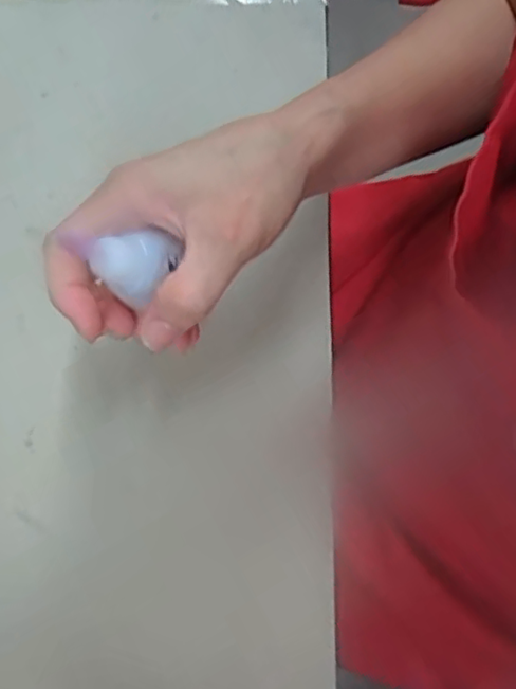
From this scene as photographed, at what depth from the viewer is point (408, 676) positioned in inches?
18.28

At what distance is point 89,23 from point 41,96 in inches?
2.36

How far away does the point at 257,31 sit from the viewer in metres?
0.413

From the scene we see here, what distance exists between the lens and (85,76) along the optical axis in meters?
0.389

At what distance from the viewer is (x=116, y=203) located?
24.3 cm

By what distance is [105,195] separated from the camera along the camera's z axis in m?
0.244

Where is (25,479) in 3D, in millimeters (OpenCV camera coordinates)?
(-119, 68, 320)

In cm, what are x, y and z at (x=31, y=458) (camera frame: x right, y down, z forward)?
(-11.8, 5.8, 32.3)

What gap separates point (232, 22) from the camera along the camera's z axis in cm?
40.7

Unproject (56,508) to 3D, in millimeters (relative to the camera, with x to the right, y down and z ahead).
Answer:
(-104, 82, 323)

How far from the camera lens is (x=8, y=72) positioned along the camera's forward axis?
0.377 m

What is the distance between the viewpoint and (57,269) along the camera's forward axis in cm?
24.9

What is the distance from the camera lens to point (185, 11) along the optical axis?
1.296 ft

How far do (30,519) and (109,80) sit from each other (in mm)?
271

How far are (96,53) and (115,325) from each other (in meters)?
0.224
